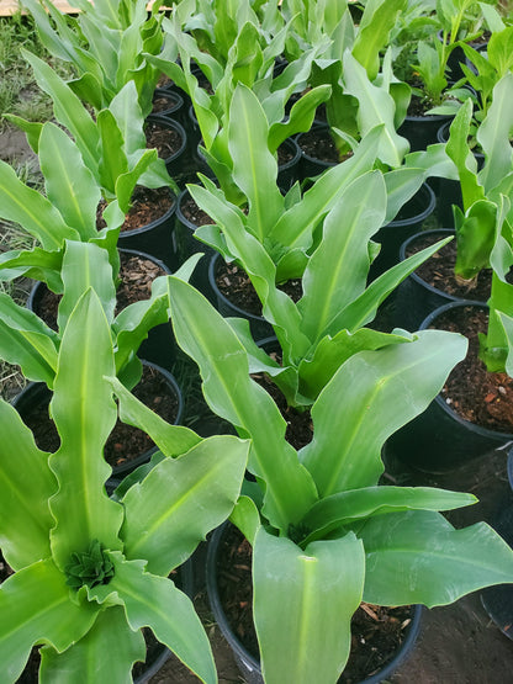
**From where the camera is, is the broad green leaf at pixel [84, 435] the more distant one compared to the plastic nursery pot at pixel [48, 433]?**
Nope.

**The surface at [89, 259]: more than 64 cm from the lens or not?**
Yep.

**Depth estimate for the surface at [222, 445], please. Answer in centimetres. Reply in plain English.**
The camera sees the surface at [222, 445] at a depth of 73.3 cm.

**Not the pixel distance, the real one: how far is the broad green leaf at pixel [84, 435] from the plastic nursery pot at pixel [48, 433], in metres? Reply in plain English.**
From the broad green leaf at pixel [84, 435] to the plastic nursery pot at pixel [48, 433] it is 0.280 m.

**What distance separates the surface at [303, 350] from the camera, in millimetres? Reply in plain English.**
Looking through the camera, the surface at [303, 350] is about 969 mm away.

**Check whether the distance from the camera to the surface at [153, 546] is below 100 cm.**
Yep.

